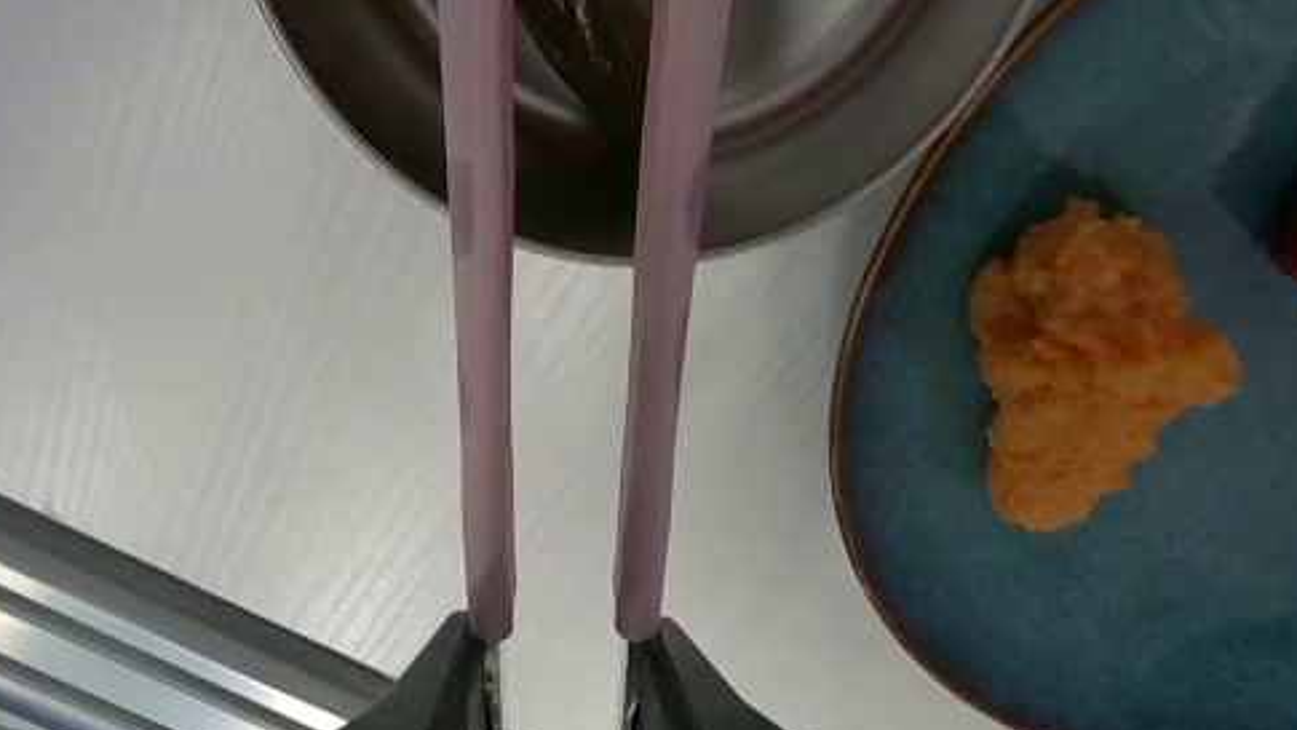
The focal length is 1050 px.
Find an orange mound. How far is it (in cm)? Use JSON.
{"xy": [1095, 354], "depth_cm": 17.1}
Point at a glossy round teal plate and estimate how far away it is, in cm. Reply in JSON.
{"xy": [1220, 629], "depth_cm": 24.6}
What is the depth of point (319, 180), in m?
0.218
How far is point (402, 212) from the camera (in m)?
0.220
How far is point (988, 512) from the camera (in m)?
0.228
